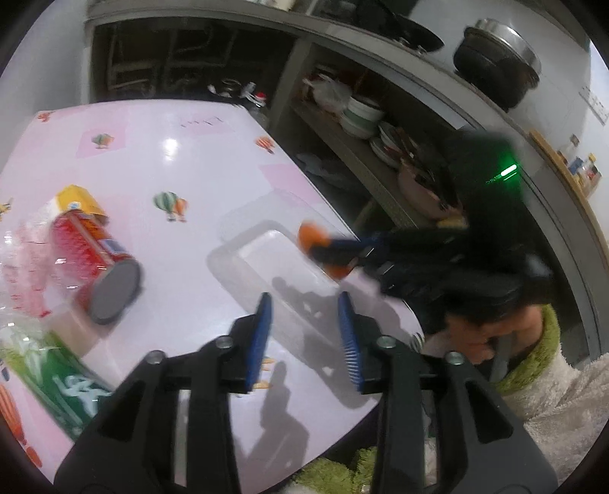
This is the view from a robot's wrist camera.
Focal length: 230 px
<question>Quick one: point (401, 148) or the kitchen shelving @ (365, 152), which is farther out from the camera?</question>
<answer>kitchen shelving @ (365, 152)</answer>
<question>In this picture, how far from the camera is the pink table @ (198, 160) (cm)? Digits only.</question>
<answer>29.6</answer>
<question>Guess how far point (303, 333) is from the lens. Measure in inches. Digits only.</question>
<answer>8.2</answer>
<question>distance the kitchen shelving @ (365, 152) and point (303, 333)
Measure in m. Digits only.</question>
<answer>0.771</answer>
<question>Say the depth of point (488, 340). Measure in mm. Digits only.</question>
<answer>114</answer>
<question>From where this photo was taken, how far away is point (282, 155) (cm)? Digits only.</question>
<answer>38.1</answer>
